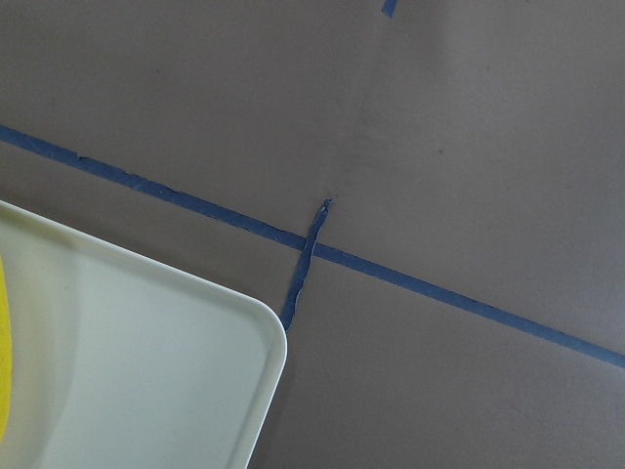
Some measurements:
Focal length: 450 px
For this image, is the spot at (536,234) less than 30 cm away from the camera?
No
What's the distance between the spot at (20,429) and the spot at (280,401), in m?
0.157 m
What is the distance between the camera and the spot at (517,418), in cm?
34.6 cm
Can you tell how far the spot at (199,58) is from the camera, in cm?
33.3 cm
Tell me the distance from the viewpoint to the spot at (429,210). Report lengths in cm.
35.7 cm
